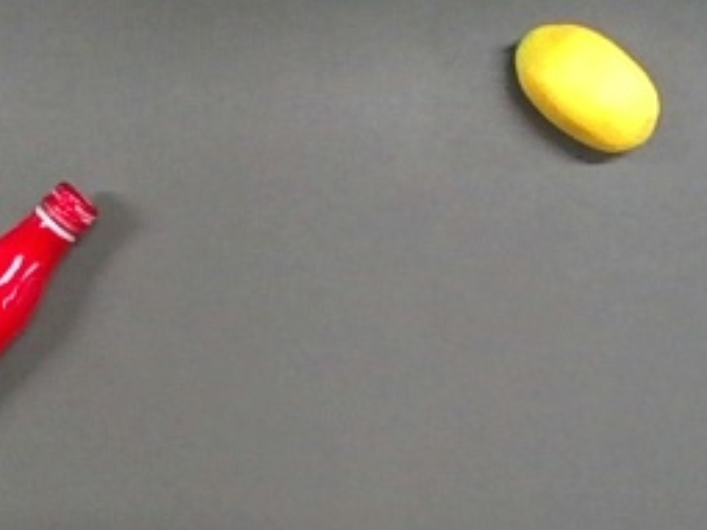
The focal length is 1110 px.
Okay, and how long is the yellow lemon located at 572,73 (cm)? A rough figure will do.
approx. 8 centimetres
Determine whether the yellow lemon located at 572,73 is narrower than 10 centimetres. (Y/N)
Y
